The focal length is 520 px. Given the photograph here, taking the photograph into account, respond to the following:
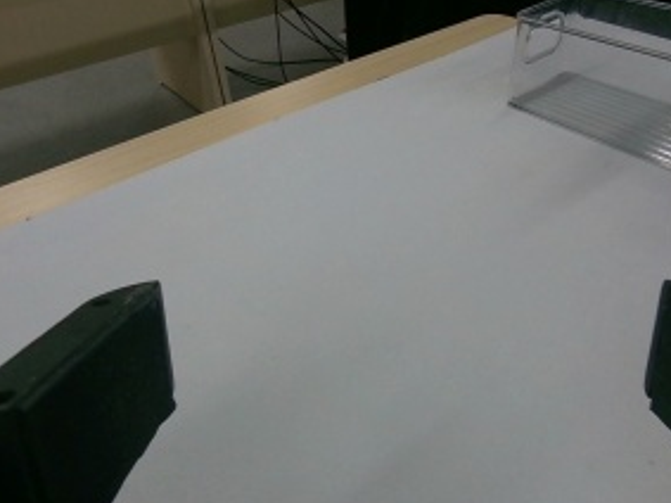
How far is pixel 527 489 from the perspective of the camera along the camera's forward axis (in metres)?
0.197

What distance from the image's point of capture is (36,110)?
2.054m

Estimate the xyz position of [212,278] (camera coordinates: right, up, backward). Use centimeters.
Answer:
(-7.0, -1.6, -30.1)

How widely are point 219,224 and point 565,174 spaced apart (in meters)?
0.240

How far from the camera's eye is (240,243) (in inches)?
12.73

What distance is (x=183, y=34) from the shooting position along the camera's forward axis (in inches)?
63.44

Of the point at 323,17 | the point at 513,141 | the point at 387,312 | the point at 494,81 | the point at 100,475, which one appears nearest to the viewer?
the point at 100,475

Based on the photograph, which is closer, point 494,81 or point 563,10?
point 563,10

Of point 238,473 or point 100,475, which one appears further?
point 238,473

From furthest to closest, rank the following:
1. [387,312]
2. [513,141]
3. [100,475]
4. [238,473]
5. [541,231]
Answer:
[513,141]
[541,231]
[387,312]
[238,473]
[100,475]

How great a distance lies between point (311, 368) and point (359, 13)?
1518mm

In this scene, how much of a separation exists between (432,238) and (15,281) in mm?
248

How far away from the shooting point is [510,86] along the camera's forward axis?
427 mm

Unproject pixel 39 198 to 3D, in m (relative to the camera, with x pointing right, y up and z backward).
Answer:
(-0.226, 0.041, -0.408)

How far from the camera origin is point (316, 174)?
0.375 m

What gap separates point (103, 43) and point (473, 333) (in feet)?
5.151

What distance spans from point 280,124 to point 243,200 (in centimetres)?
10.7

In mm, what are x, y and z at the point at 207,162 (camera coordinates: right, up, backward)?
(-96, 67, -398)

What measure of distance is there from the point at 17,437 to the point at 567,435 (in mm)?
213

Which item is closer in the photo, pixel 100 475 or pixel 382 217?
pixel 100 475

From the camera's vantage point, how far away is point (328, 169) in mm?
379

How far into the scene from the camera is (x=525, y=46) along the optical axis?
0.402 meters

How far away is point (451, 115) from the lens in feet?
1.404
